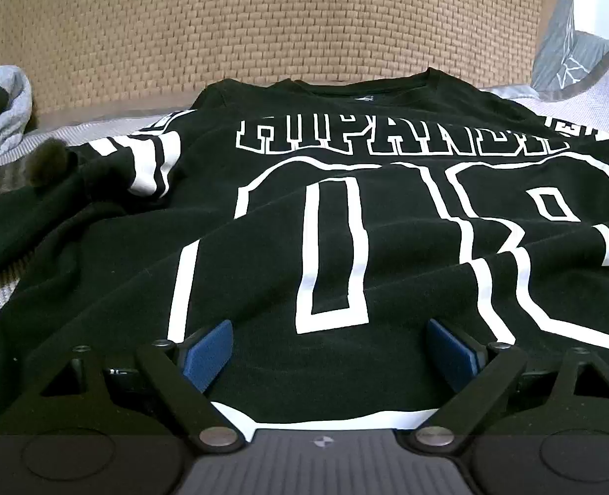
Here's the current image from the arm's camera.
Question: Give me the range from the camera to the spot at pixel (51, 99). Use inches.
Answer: 17

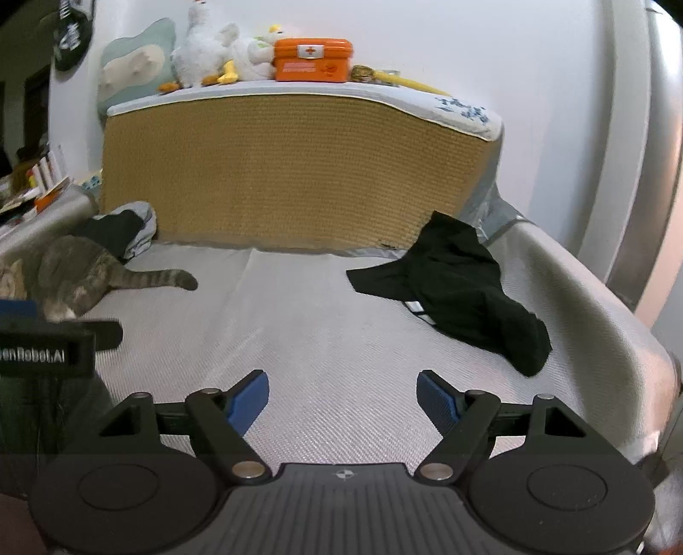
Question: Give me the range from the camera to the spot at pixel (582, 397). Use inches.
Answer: 15

